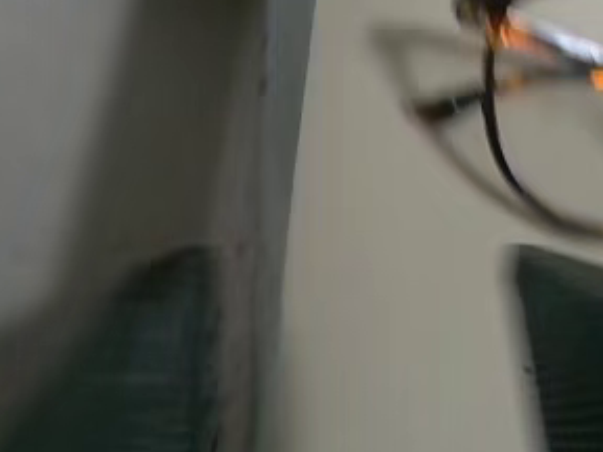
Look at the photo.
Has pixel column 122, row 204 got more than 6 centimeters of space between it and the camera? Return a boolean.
true
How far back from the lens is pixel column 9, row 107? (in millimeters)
It's roughly 129 millimeters from the lens.
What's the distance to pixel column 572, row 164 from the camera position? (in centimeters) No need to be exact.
The camera is 16 centimeters from pixel column 572, row 164.
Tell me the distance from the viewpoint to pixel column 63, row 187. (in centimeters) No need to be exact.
12 centimeters, roughly.
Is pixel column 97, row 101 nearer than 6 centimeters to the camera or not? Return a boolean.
false
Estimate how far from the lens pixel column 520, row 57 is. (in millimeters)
The camera is 169 millimeters from pixel column 520, row 57.
